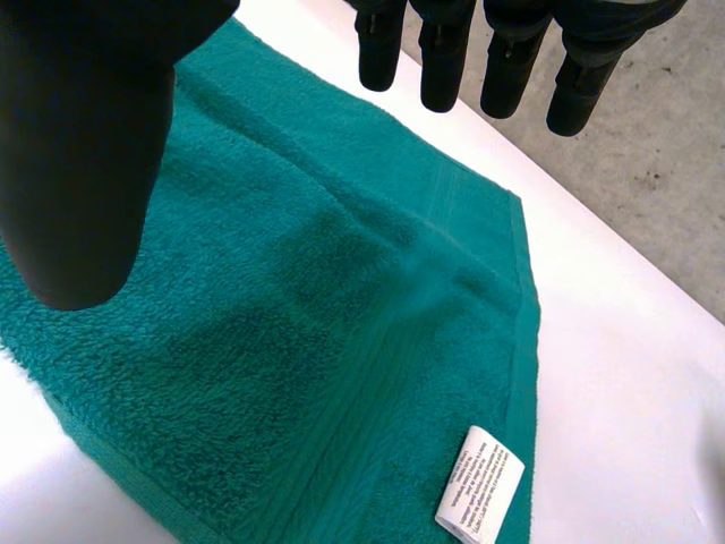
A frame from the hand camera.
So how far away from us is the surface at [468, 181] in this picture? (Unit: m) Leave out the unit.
0.406
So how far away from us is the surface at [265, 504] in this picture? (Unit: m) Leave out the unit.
0.136
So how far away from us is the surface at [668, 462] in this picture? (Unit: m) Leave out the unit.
0.266
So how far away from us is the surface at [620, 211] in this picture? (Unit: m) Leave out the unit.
0.561
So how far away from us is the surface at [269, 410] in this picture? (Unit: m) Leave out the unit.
0.156
